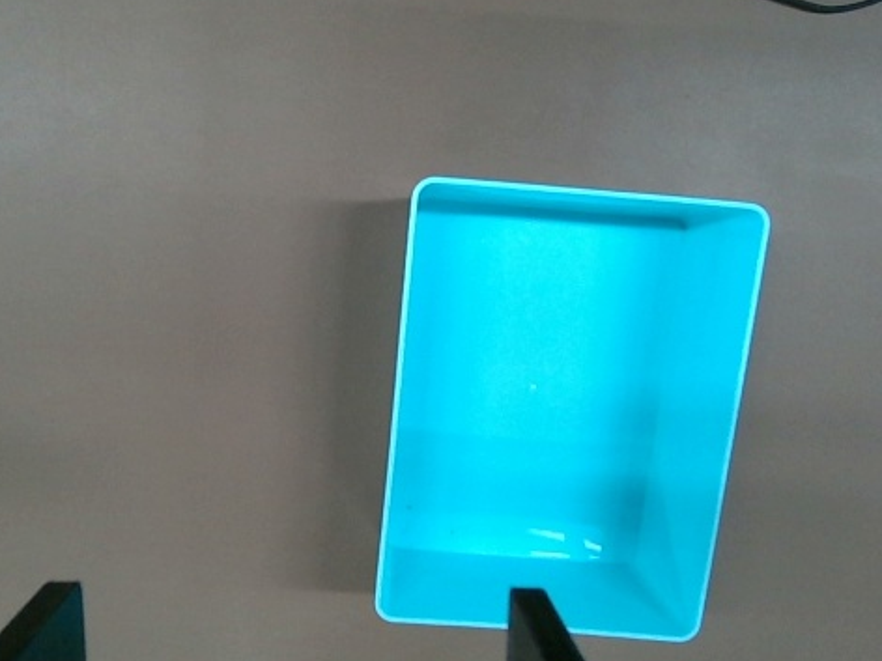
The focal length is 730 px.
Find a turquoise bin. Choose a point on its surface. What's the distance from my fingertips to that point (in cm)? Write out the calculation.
Where the fingertips would meet: pixel (302, 600), depth ~ 16.4 cm
Turquoise bin: pixel (576, 323), depth ~ 56.2 cm
Forward = object depth - fingertip depth = 56.2 - 16.4 = 39.8 cm
Right of the fingertips ~ 18.6 cm
Down from the fingertips ~ -7.0 cm
Straight-line distance = sqrt(forward**2 + right**2 + down**2) = sqrt(39.8**2 + 18.6**2 + (-7.0)**2) = 44.5 cm
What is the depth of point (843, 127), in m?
0.535
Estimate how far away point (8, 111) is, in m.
0.539
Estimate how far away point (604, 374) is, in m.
0.568
